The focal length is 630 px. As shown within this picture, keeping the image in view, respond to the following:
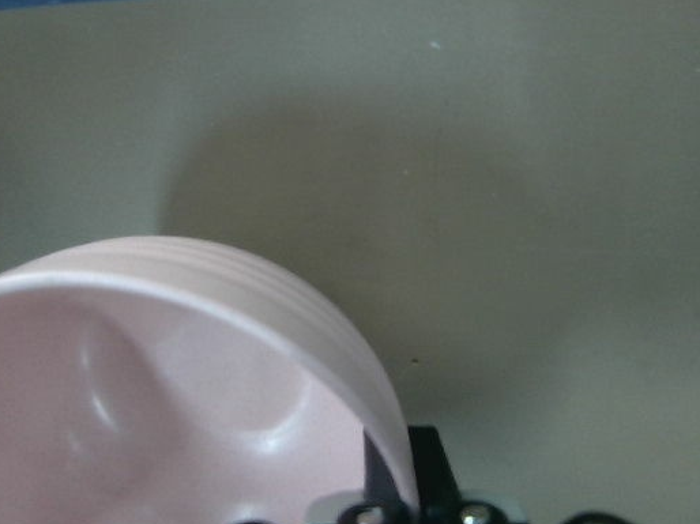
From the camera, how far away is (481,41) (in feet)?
0.467

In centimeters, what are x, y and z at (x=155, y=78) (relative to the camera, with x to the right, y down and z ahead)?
(-5.2, -5.0, 16.9)

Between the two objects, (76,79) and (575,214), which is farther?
(76,79)

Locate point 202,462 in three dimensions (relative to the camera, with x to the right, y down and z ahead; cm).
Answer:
(-4.3, 5.9, 18.9)

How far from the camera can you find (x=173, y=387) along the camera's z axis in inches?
7.53

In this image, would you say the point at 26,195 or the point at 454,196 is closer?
the point at 454,196

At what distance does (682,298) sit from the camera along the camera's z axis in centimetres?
15.5

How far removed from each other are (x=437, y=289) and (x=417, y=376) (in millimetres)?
30

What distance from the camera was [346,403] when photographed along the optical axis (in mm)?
121

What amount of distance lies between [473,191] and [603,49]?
0.143 feet

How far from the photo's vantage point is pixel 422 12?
0.143 meters

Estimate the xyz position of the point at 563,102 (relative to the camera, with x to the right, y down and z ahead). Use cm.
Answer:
(4.9, -3.6, 14.3)

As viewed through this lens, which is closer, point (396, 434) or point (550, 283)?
point (396, 434)

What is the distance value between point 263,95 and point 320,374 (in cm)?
8.0

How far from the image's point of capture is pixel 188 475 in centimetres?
18.8

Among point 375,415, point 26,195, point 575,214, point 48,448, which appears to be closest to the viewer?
point 375,415

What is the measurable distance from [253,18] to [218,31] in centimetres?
1.0

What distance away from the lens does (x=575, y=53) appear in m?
0.138

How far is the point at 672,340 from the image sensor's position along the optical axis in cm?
16.0

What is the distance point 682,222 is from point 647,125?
0.025 meters

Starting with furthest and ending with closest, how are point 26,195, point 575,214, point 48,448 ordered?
point 26,195 > point 48,448 > point 575,214

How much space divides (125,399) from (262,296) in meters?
0.090

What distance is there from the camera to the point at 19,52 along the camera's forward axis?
0.177m
